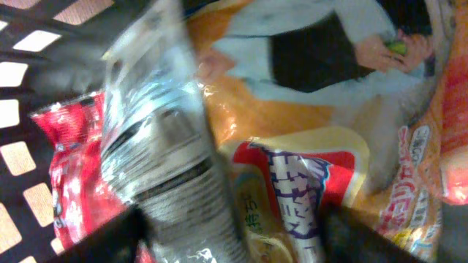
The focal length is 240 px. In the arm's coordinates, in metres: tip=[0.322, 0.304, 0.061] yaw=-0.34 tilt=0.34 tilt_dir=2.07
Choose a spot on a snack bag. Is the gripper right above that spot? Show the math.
Snack bag: pixel (312, 75)
Spot straight below the gripper: (232, 215)
Error right in the picture ≈ 0.025 m
Error up in the picture ≈ 0.055 m
Picture right, in the arm's axes = (cos(yaw), sin(yaw)) = (cos(-0.34), sin(-0.34)) = (0.943, -0.333)
Picture up, in the arm's axes = (-sin(yaw), cos(yaw)) = (0.333, 0.943)
Move = error right × picture right + error up × picture up = 0.025 × (0.943, -0.333) + 0.055 × (0.333, 0.943) = (0.042, 0.044) m
New position = tip + move = (0.322, 0.304) + (0.042, 0.044) = (0.364, 0.348) m
Distance to move = √(0.042² + 0.044²) = 0.061 m
Lined up (within 0.02 m)? 0.061 ≥ 0.02, so no
